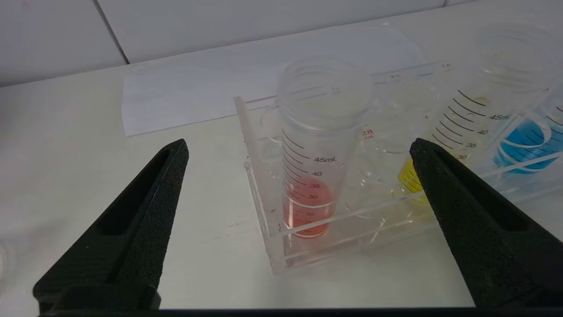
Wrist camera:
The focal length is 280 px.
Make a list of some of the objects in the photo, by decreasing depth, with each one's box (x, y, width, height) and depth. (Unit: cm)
white paper sheet: [122, 26, 302, 110]; 27.8 cm
clear acrylic tube rack: [234, 63, 329, 212]; 19.7 cm
clear plastic centrifuge tube: [494, 84, 69, 90]; 15.6 cm

